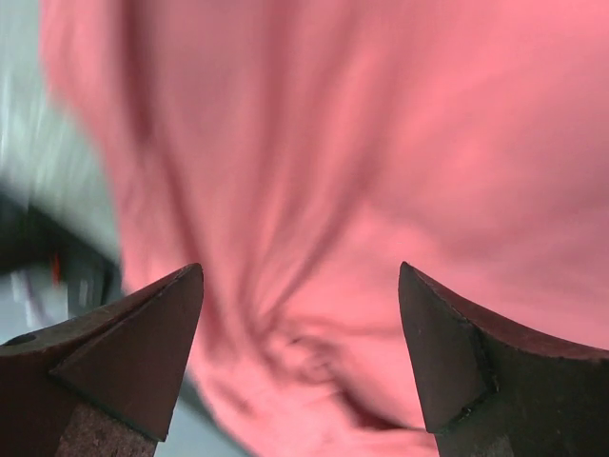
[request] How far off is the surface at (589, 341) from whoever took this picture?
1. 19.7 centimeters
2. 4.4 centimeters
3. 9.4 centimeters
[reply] 1. 19.7 centimeters
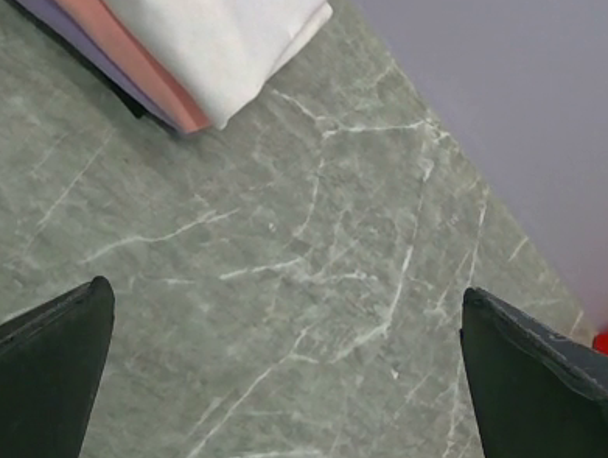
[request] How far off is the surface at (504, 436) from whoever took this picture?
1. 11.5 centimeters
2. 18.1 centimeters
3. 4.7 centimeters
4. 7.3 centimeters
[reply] 1. 11.5 centimeters
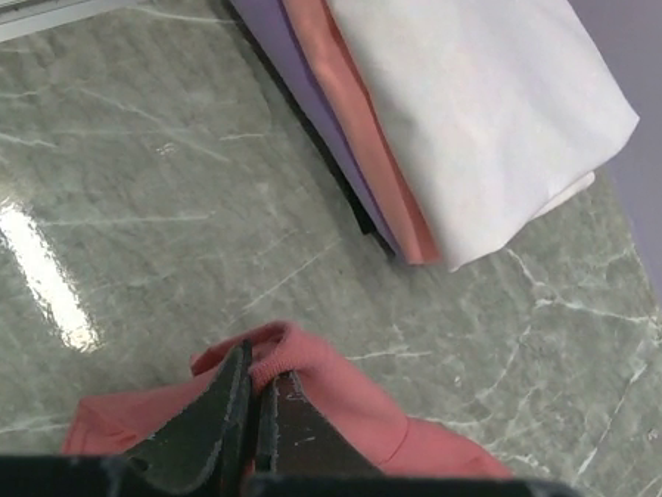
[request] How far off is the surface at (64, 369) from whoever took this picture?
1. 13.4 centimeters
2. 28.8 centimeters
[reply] 2. 28.8 centimeters
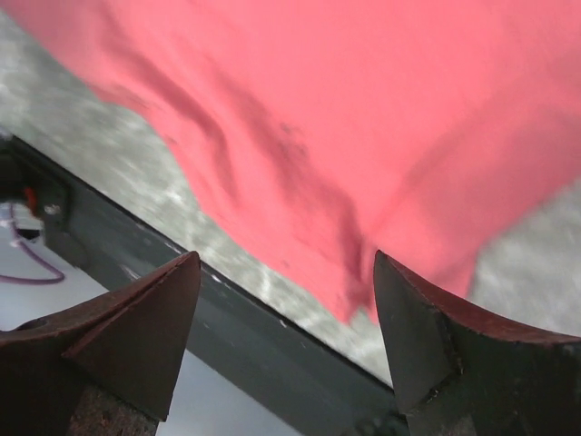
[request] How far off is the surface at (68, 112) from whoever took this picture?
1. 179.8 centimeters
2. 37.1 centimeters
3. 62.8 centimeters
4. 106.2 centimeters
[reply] 2. 37.1 centimeters
